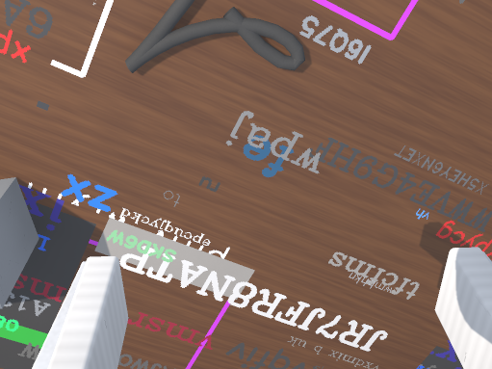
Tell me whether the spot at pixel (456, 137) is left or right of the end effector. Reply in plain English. It's right for the spot at pixel (456, 137).
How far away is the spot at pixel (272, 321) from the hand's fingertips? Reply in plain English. Close to 234 millimeters.
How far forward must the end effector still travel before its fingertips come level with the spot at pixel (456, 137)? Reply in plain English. Roughly 160 millimeters.
